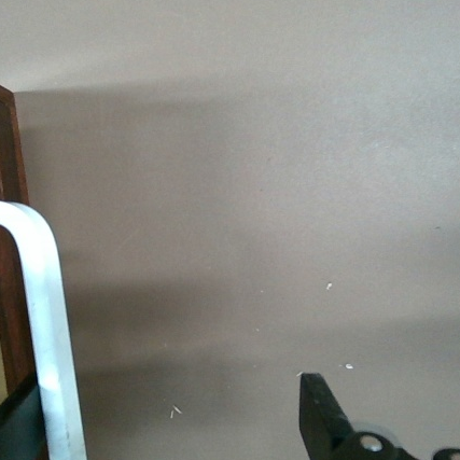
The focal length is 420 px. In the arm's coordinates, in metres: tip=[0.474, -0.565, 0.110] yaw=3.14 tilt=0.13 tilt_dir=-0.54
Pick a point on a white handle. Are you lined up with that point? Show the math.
White handle: at (31, 233)
Spot straight below the gripper: (208, 325)
Offset right in the image ≈ -0.039 m
Offset up in the image ≈ 0.066 m
Image right, in the arm's axes = (cos(yaw), sin(yaw)) = (cos(3.14), sin(3.14)) = (-1.000, 0.002)
Image up, in the arm's axes = (-sin(yaw), cos(yaw)) = (-0.002, -1.000)
Move = offset right × image right + offset up × image up = -0.039 × (-1.000, 0.002) + 0.066 × (-0.002, -1.000) = (0.039, -0.066) m
New position = tip + move = (0.474, -0.565) + (0.039, -0.066) = (0.513, -0.631) m
Length of the move = √(0.039² + (-0.066)²) = 0.077 m
Lined up (within 0.02 m)? 0.077 ≥ 0.02, so no
